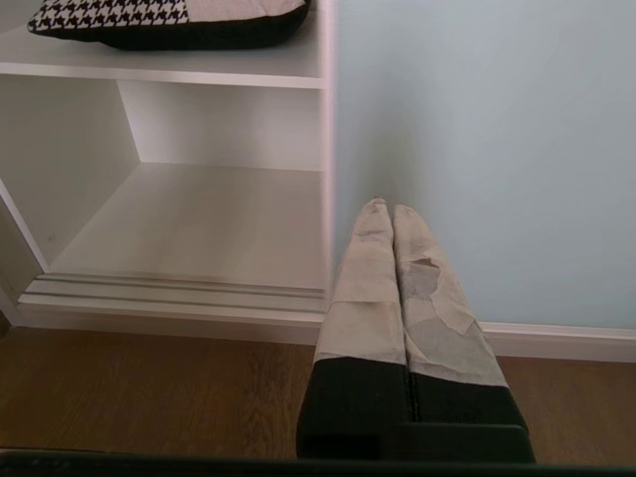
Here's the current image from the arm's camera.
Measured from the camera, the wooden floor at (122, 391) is eighty-one centimetres away.
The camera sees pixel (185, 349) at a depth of eighty-eight centimetres.
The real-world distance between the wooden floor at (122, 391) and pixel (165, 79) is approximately fifty-six centimetres.
